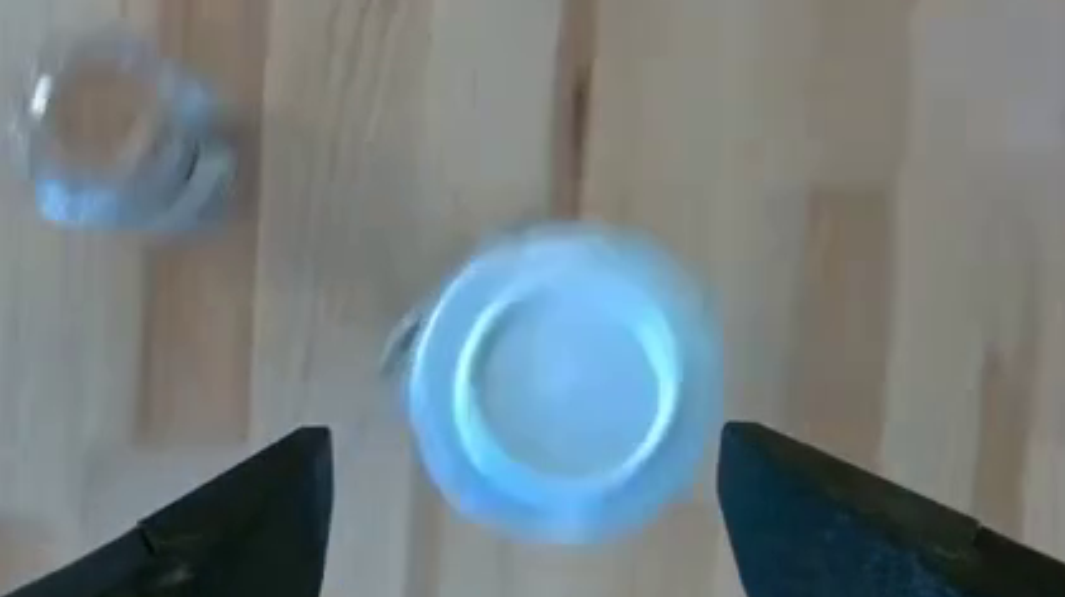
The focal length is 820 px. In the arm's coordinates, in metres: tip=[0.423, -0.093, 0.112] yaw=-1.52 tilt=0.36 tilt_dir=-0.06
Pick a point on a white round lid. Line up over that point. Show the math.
White round lid: at (567, 352)
Going straight down, the gripper lands at: (516, 452)
Offset right in the image ≈ 0.008 m
Offset up in the image ≈ 0.015 m
Image right, in the arm's axes = (cos(yaw), sin(yaw)) = (cos(-1.52), sin(-1.52)) = (0.051, -0.999)
Image up, in the arm's axes = (-sin(yaw), cos(yaw)) = (0.999, 0.051)
Move = offset right * image right + offset up * image up = 0.008 * (0.051, -0.999) + 0.015 * (0.999, 0.051) = (0.015, -0.007) m
Goal = tip + move = (0.423, -0.093) + (0.015, -0.007) = (0.438, -0.100) m
Length of the move = sqrt(0.015^2 + (-0.007)^2) = 0.017 m
Already lined up (within 0.02 m)? 0.017 < 0.02, so yes
